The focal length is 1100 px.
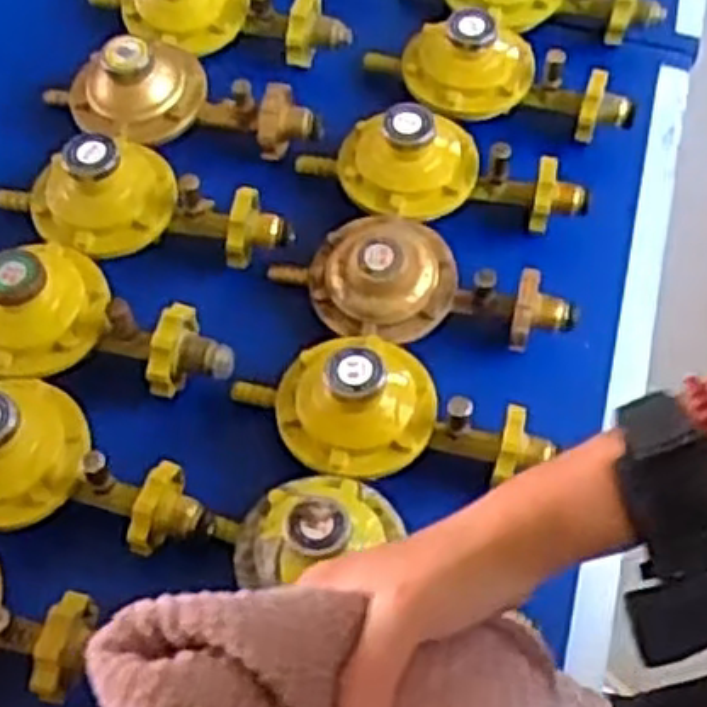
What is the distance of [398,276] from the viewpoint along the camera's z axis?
0.611 metres

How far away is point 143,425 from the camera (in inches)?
24.51

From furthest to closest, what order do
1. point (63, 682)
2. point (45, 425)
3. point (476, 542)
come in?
point (45, 425) → point (63, 682) → point (476, 542)

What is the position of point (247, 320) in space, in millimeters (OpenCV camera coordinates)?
(-62, -19, 639)

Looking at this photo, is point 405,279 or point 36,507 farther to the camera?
point 405,279

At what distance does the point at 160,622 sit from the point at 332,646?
5.9 cm

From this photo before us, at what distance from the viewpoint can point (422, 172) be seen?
654mm

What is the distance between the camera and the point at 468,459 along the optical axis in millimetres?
589

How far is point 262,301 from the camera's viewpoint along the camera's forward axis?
0.645 m

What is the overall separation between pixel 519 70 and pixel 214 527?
35.0 cm

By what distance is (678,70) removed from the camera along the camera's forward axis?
770 millimetres

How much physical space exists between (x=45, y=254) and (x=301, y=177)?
175mm

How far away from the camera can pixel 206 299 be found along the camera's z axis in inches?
25.08

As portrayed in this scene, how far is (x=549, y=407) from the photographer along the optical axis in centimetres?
65.3

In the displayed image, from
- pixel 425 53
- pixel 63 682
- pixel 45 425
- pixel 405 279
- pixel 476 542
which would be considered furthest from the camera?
pixel 425 53

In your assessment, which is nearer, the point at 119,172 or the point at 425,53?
the point at 119,172

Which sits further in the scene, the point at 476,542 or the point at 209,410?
the point at 209,410

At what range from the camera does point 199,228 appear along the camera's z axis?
25.47 inches

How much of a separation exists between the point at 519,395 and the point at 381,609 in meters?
0.290

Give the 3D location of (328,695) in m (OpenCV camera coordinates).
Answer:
(-0.008, 0.115, 0.370)

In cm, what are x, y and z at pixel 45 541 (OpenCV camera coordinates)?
(-15.3, 9.3, 54.5)

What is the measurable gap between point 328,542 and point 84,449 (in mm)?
138

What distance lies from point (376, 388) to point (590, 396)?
159 millimetres
